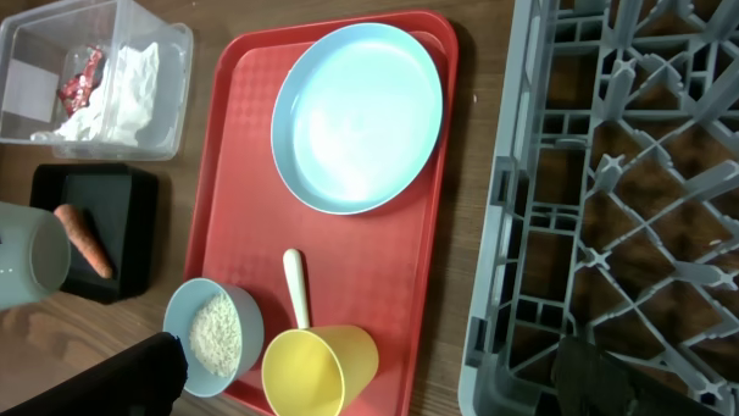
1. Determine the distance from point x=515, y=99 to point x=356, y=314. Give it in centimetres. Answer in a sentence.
I get 23.8cm.
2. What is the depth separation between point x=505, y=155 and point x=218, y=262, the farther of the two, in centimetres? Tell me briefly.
23.4cm behind.
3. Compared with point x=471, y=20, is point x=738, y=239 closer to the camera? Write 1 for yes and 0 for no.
1
